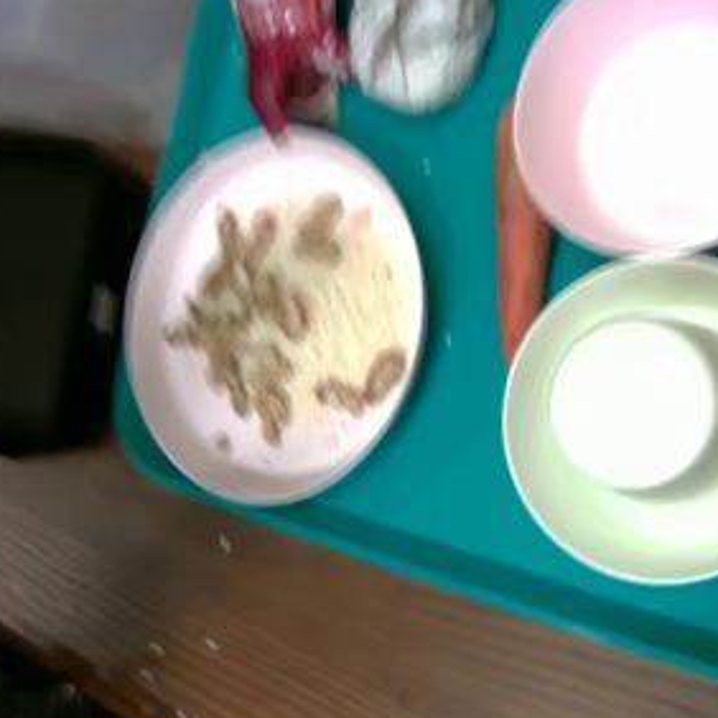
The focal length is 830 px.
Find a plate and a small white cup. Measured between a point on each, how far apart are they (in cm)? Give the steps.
Plate: pixel (255, 174), depth ≈ 43.4 cm
Small white cup: pixel (635, 380), depth ≈ 26.6 cm
Difference in the image plane ≈ 20.6 cm
Depth difference = 43.4 − 26.6 = 16.8 cm
Total distance = √(difference in the image plane² + depth difference²) = √(20.6² + 16.8²) = 26.6 cm
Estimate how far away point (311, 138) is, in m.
0.41
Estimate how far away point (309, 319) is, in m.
0.41
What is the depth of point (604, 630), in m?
0.34
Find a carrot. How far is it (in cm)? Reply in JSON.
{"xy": [523, 227], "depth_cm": 35.4}
